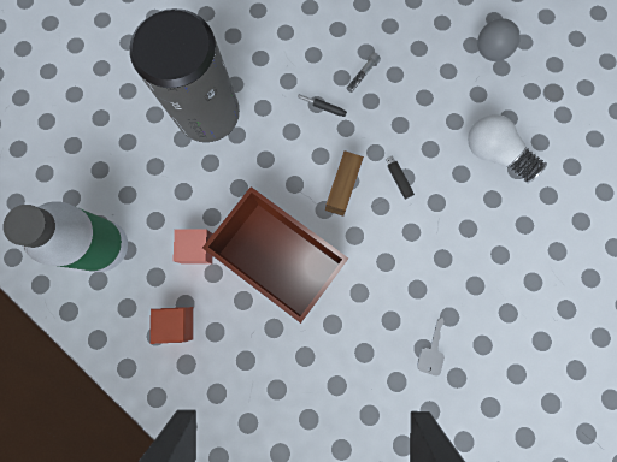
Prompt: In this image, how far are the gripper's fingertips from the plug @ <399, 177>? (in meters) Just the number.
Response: 0.318

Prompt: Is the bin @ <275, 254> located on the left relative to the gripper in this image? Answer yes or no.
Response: yes

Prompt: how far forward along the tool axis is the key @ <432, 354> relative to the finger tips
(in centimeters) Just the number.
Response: 24.9

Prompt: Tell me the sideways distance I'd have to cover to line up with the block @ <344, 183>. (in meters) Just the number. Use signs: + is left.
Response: -0.037

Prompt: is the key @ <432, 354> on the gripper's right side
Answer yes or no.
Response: yes

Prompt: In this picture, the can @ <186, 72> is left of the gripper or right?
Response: left

